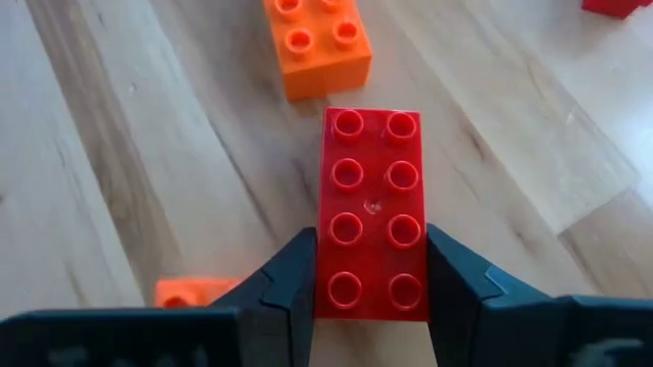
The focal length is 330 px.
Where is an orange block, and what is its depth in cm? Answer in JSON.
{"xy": [313, 43], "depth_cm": 10.9}
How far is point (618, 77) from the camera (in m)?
0.137
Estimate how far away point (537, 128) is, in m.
0.129
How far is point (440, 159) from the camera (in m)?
0.124
